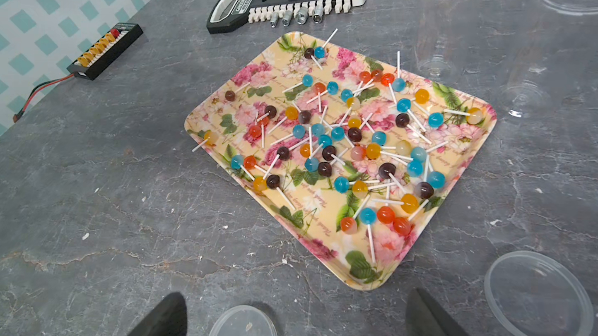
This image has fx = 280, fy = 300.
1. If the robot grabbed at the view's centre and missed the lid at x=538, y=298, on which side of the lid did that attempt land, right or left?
Left.
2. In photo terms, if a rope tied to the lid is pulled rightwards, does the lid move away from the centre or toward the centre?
Away from the centre.
